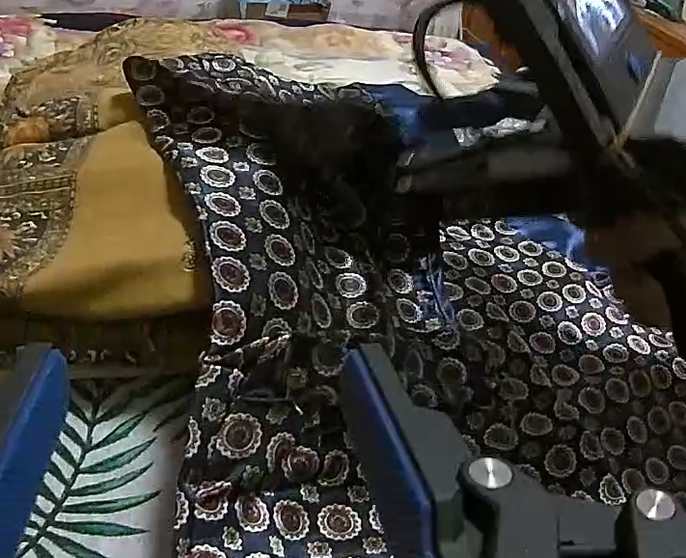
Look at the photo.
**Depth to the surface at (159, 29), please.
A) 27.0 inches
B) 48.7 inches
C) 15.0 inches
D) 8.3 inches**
C) 15.0 inches

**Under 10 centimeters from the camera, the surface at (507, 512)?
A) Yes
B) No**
A) Yes

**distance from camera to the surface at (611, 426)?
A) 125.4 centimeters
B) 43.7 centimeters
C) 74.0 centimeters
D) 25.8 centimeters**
D) 25.8 centimeters

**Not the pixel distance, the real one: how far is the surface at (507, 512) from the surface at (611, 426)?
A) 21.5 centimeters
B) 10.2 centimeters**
A) 21.5 centimeters

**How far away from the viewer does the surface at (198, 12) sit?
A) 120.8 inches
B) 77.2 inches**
B) 77.2 inches

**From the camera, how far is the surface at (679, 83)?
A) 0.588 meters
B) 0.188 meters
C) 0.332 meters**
B) 0.188 meters

